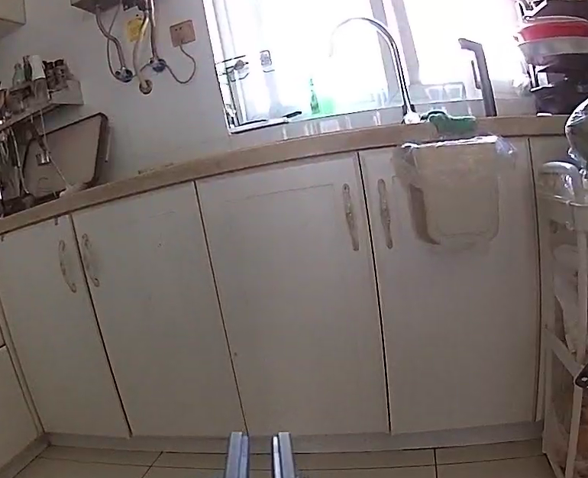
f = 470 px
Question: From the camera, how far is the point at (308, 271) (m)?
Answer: 1.041

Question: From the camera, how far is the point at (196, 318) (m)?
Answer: 1.119

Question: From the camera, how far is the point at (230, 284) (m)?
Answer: 1.084

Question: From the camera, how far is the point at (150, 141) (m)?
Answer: 1.634

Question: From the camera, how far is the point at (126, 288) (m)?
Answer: 1.144

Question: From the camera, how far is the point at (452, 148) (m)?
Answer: 0.801

